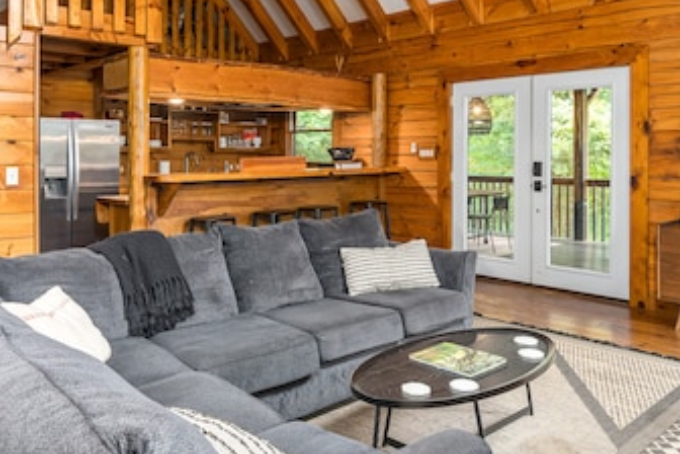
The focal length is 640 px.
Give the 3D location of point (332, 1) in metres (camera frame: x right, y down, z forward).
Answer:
(-0.09, -2.72, 7.43)

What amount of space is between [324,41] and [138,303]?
5.87 metres

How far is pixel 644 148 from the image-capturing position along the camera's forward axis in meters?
5.62

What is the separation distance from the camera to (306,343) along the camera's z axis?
3.14 metres

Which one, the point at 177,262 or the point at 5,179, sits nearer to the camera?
the point at 177,262

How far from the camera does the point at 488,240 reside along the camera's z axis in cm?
697

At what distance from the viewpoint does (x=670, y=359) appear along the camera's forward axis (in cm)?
432

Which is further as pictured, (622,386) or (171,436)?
(622,386)

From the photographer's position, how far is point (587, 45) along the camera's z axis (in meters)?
5.86

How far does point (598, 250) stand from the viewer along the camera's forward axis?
6.44 m

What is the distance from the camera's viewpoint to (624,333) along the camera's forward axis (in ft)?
16.3

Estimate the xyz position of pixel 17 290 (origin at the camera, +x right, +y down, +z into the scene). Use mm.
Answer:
(-1425, 276, 2760)

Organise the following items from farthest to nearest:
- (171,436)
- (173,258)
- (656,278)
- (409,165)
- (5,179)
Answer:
1. (409,165)
2. (656,278)
3. (5,179)
4. (173,258)
5. (171,436)

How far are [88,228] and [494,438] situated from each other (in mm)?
4371

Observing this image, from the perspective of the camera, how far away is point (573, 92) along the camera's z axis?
6128 millimetres

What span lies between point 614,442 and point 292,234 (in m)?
1.95

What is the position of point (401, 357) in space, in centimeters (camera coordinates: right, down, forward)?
(27, 57, 297)

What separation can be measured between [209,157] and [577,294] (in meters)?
5.42

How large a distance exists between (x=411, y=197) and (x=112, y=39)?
383 centimetres

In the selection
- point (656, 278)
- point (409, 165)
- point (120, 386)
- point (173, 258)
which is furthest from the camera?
point (409, 165)

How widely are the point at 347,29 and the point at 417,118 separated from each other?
1.50m

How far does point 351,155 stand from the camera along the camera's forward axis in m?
7.25
